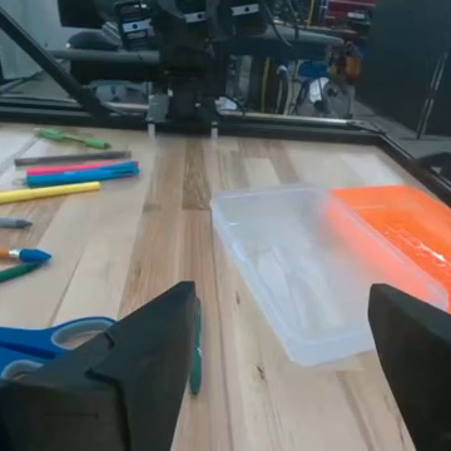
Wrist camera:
(1) To focus on the grey pen at (11, 223) instead of the scissors at (11, 350), should a photographer set the lens farther or nearer?
1. farther 2. nearer
Solution: 1.
(2) Viewed upside down, would the grey pen at (11, 223) look higher in the photo than the scissors at (11, 350)?
1. yes 2. no
Solution: 2.
(3) Want the grey pen at (11, 223) closer to the image centre? Push it from which side, left or right?
1. right 2. left
Solution: 2.
(4) If the items were numbered upward starting from the bottom of the picture, which of the grey pen at (11, 223) or the scissors at (11, 350) gets the larger number?
1. the grey pen 2. the scissors
Solution: 1.
